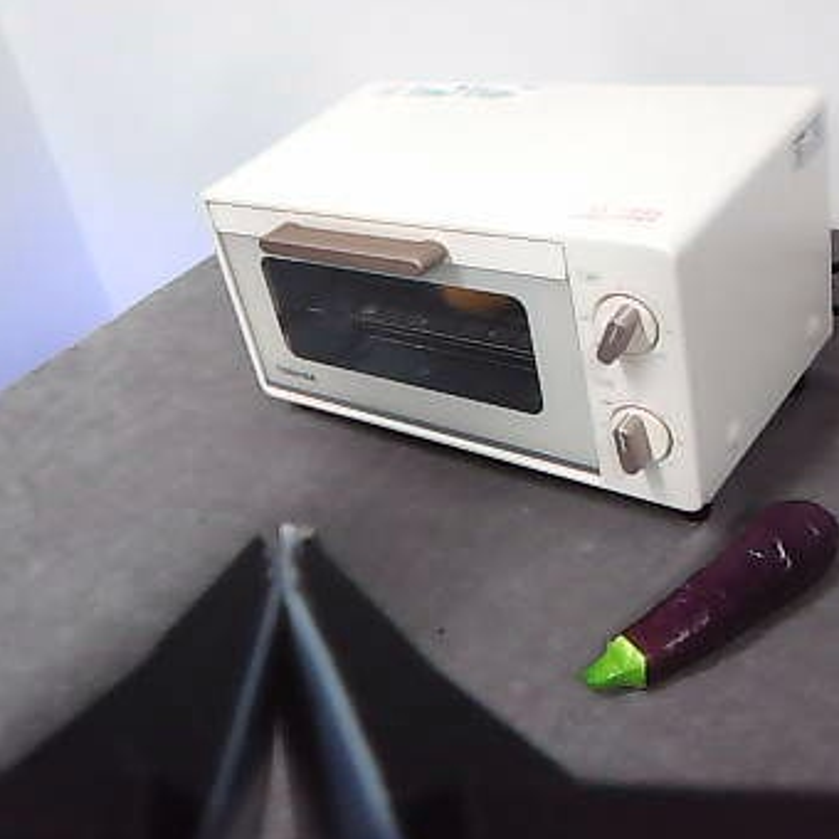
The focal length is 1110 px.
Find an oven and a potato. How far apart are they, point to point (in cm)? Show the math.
Oven: at (541, 166), depth: about 69.1 cm
Potato: at (467, 292), depth: about 68.1 cm
Gap across the image: about 9.2 cm
Depth gap = 69.1 - 68.1 = 1.0 cm
Distance = sqrt(gap across the image^2 + depth gap^2) = sqrt(9.2^2 + 1.0^2) = 9.3 cm
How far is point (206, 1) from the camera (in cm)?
132.0
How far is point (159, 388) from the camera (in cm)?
98.2
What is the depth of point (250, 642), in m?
0.100
